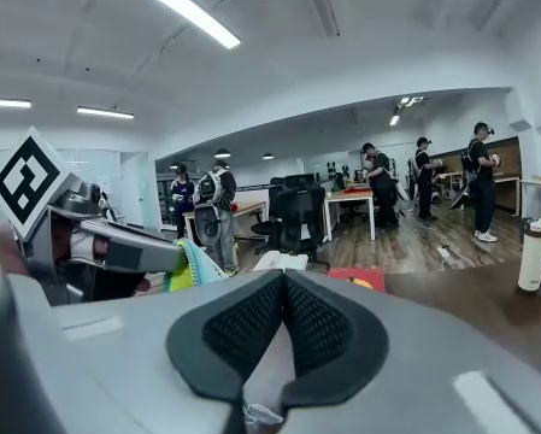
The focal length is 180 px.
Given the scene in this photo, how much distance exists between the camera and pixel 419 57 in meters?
1.451

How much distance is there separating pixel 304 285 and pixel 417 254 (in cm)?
253.7

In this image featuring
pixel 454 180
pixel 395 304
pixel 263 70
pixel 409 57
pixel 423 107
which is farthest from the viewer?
pixel 423 107

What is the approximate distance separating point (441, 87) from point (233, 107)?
3.540 m

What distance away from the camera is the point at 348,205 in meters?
3.855

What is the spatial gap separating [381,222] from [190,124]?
14.527ft

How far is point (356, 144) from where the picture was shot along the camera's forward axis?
15.864 feet

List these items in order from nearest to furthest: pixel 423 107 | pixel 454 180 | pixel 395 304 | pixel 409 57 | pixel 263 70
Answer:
pixel 395 304 < pixel 409 57 < pixel 263 70 < pixel 454 180 < pixel 423 107

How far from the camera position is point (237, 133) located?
3209mm

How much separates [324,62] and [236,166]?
13.149 ft

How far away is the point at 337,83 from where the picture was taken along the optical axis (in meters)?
2.149

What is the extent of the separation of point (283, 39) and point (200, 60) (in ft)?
5.453

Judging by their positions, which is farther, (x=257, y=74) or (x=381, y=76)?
(x=257, y=74)

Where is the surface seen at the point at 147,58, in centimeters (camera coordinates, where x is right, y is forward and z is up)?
(-239.8, 223.8, 276.0)

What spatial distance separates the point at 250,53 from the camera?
8.155ft

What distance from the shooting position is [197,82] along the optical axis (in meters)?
3.055

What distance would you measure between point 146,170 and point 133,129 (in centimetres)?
114.8

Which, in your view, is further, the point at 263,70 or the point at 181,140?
the point at 181,140

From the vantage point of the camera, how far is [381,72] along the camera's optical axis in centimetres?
181.5

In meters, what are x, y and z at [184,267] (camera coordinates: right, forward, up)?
(-0.084, 0.175, -0.051)

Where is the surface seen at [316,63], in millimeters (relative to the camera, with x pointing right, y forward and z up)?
(690, 2161, 2407)

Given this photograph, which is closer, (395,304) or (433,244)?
(395,304)

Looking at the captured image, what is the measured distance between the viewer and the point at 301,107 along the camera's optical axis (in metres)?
2.513
